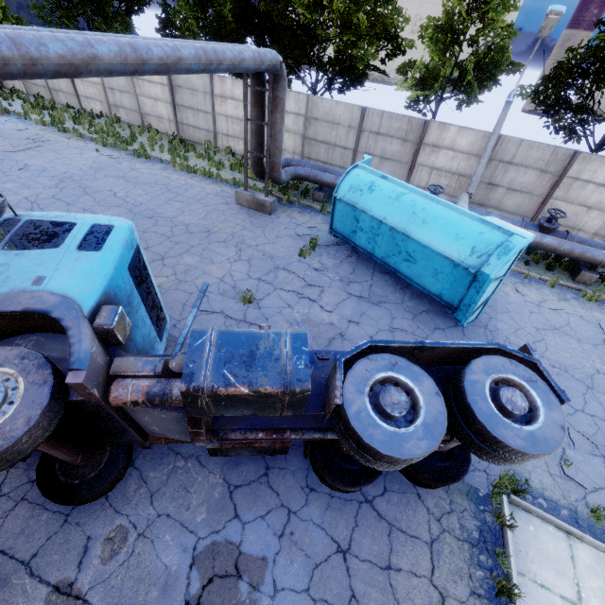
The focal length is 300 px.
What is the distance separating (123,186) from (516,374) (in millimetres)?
15305

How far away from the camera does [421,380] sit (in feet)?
12.4

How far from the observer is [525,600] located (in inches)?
175

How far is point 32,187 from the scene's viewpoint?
12172 mm

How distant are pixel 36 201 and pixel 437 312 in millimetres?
14854

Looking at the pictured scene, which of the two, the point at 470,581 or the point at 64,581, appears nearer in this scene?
the point at 64,581

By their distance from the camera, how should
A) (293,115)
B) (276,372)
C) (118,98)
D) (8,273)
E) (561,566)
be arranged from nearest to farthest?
(276,372) → (8,273) → (561,566) → (293,115) → (118,98)

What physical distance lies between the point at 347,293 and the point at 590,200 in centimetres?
1148

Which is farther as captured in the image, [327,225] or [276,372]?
[327,225]

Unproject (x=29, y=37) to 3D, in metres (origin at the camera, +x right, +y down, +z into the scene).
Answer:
(-4.00, -3.89, 4.44)

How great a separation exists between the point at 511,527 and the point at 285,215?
11706mm

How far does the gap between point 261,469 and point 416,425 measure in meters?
3.21

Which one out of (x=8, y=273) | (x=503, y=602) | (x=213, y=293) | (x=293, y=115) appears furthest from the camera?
(x=293, y=115)

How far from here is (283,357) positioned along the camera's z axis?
3.47 m

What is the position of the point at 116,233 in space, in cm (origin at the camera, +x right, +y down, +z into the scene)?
(-281, -104, 457)

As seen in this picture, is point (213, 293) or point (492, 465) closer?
point (492, 465)

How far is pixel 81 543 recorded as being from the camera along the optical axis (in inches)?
172

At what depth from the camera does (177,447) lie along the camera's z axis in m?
5.48

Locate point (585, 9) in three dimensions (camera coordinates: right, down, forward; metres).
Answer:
(42.82, -44.25, 45.75)

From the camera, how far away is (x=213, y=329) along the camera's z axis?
141 inches

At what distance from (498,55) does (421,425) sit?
1958 centimetres

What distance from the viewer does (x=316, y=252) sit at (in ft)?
35.9

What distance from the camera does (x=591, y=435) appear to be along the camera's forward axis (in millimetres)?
6660
